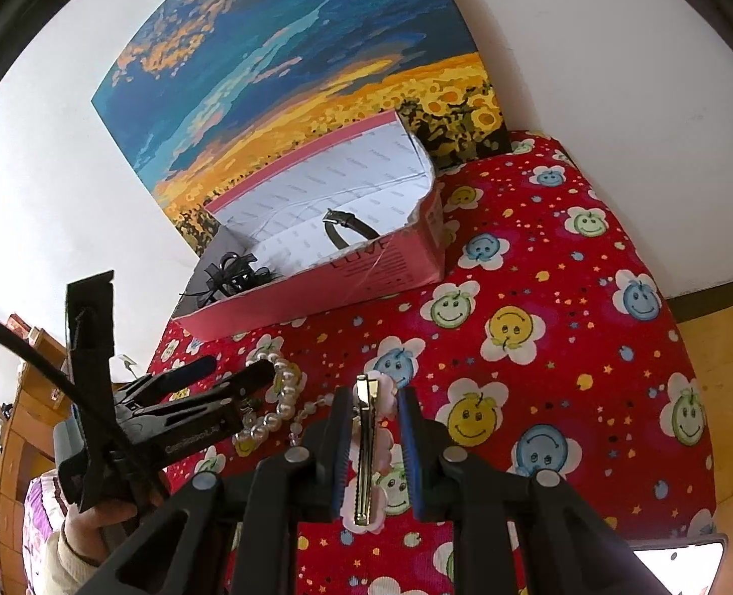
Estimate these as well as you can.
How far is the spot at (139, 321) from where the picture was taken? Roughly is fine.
31 inches
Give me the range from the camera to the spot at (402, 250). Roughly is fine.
8 inches
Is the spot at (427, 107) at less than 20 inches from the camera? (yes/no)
Yes
